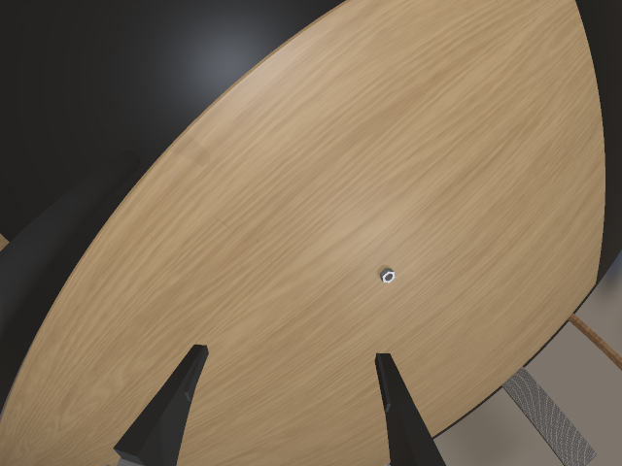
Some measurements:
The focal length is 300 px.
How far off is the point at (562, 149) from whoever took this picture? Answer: 11 in
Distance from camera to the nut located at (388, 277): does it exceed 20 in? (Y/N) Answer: N
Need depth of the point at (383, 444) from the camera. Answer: 21 in
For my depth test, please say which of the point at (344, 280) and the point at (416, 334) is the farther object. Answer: the point at (416, 334)
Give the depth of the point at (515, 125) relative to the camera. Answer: 10 in
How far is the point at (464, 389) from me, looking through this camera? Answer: 20 in
